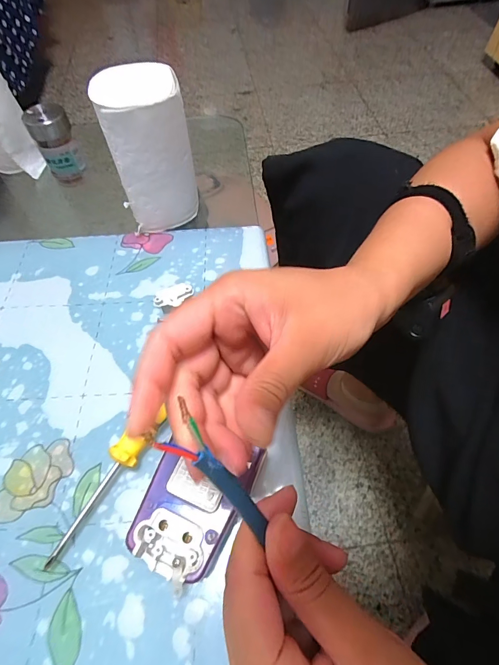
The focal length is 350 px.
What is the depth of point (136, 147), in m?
0.324
